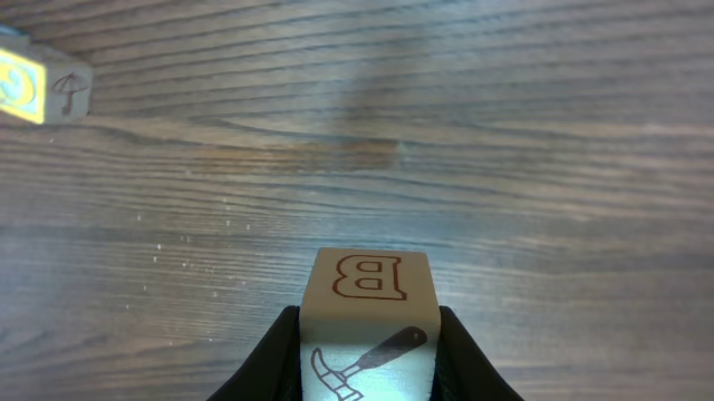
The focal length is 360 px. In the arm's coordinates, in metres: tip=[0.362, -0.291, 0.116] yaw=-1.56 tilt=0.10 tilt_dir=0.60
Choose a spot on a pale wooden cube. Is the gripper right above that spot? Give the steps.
Pale wooden cube: at (370, 318)
Going straight down, the gripper lands at: (354, 329)
Gap right in the image ≈ 0.004 m
Gap up in the image ≈ 0.013 m
Image right, in the arm's axes = (cos(yaw), sin(yaw)) = (cos(-1.56), sin(-1.56)) = (0.011, -1.000)
Image up, in the arm's axes = (-sin(yaw), cos(yaw)) = (1.000, 0.011)
Move = gap right × image right + gap up × image up = 0.004 × (0.011, -1.000) + 0.013 × (1.000, 0.011) = (0.013, -0.004) m
Goal = tip + move = (0.362, -0.291) + (0.013, -0.004) = (0.375, -0.295) m
Distance to move = √(0.013² + (-0.004)²) = 0.014 m
Lined up (within 0.02 m)? 0.014 < 0.02, so yes
